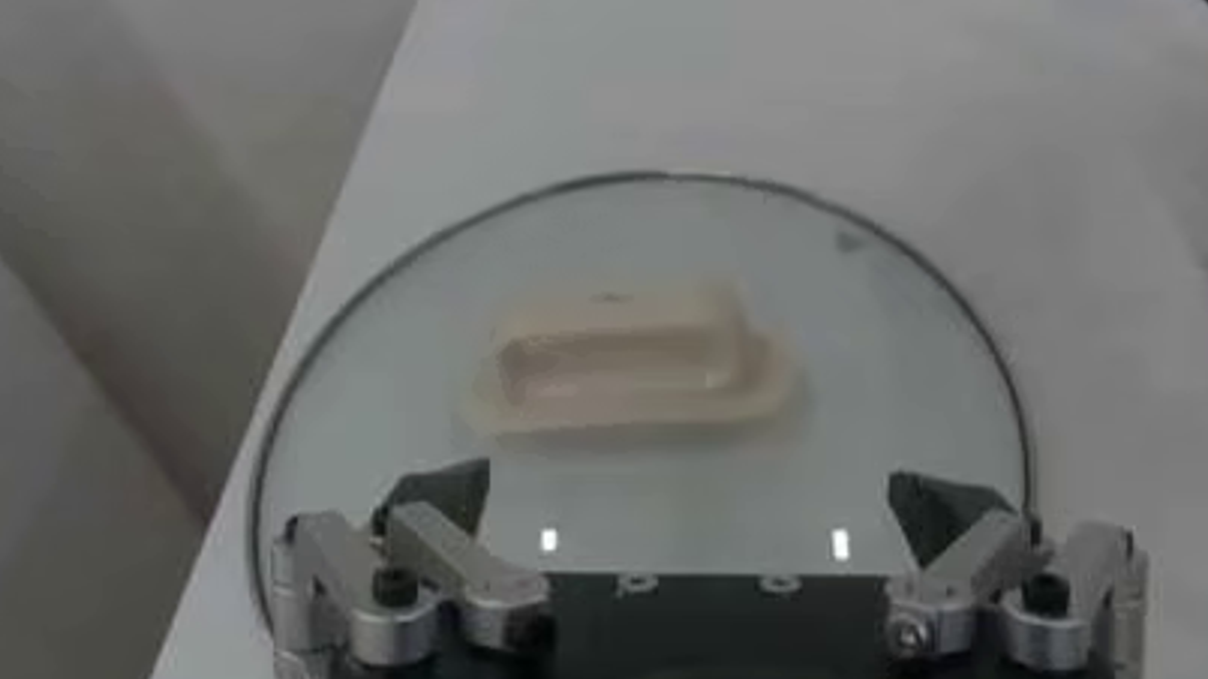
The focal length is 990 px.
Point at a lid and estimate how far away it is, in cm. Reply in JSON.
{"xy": [629, 497], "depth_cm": 33.8}
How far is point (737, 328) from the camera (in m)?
0.32
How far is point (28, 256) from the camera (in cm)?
78.4
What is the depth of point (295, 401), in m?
0.38
